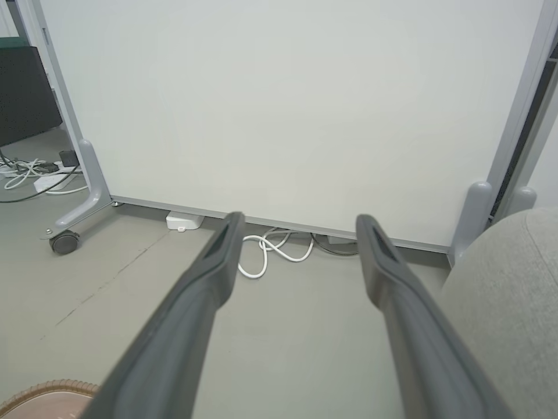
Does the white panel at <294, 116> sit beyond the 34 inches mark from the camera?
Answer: No
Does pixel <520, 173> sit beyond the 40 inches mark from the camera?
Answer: No
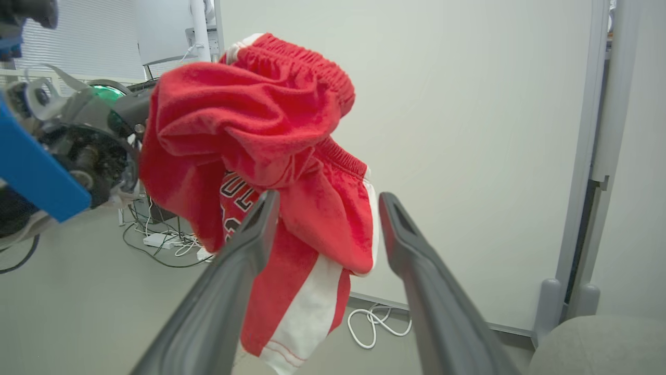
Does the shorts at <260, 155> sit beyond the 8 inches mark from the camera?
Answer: No
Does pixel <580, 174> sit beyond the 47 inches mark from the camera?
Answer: No
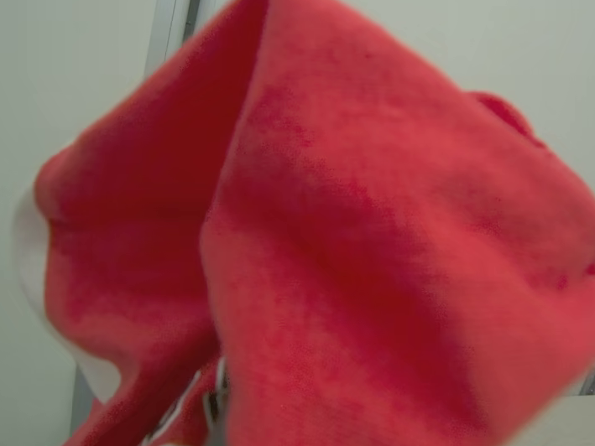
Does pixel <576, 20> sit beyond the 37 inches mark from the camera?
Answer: No
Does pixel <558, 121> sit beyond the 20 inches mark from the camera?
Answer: Yes
